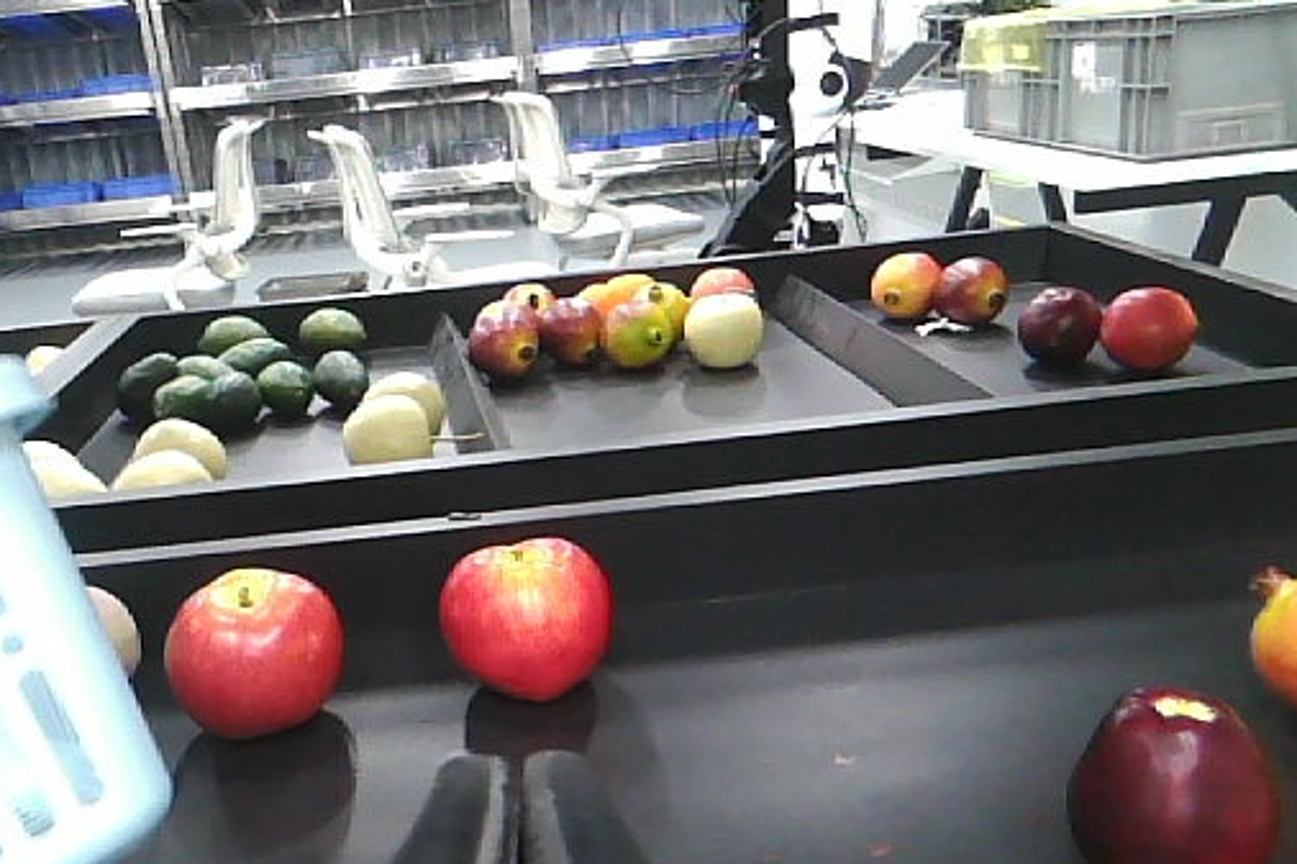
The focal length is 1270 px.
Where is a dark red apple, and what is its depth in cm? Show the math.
Position in the image: (1062, 316)
Edges: (1034, 298), (1088, 353)
Apparent span = sqrt((1088 - 1034)^2 + (353 - 298)^2) = 77 px
Real span: about 7.3 cm
Distance = focal length * real span / apparent span = 1270 * 7.3 / 77 = 120.4 cm
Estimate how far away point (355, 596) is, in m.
0.83
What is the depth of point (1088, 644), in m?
0.74
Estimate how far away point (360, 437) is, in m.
1.06
